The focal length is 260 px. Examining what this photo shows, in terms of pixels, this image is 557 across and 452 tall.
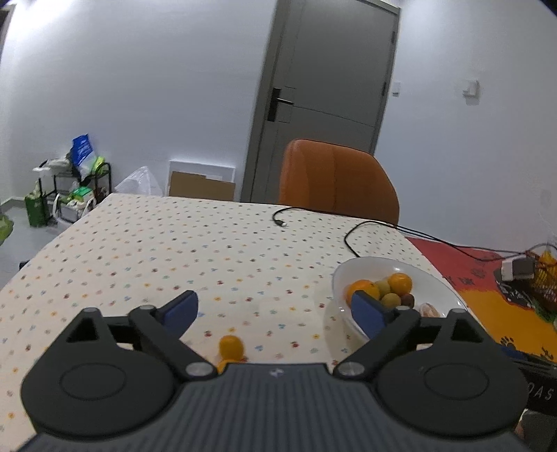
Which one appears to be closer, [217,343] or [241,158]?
[217,343]

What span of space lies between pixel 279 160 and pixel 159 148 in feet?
2.685

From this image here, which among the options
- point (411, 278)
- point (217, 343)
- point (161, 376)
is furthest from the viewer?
point (411, 278)

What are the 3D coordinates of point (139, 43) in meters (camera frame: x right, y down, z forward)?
(-0.913, -1.260, 1.194)

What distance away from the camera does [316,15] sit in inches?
49.42

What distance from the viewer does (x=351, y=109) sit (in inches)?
61.88

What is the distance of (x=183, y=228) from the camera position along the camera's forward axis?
1.373ft

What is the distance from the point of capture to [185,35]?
4.038ft

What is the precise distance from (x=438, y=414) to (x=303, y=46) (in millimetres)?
1819

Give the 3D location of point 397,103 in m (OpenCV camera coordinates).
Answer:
(0.794, -0.849, 1.419)

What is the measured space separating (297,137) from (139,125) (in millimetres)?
1079

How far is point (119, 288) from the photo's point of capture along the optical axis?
26.0 centimetres

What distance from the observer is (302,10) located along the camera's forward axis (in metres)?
1.231

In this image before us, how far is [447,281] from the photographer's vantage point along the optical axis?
400 millimetres

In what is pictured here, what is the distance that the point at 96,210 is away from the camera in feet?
1.344

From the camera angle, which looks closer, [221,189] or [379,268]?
[379,268]

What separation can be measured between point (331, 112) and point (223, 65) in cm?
77.6

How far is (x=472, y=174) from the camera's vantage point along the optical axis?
842mm

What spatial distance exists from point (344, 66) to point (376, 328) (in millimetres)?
1808

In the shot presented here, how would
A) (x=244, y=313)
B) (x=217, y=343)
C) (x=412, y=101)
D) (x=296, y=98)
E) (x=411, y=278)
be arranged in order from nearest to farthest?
1. (x=217, y=343)
2. (x=244, y=313)
3. (x=411, y=278)
4. (x=412, y=101)
5. (x=296, y=98)

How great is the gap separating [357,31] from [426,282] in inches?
70.41

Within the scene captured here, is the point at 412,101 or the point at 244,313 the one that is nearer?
the point at 244,313

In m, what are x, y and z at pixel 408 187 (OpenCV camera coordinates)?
(0.750, -0.254, 1.317)
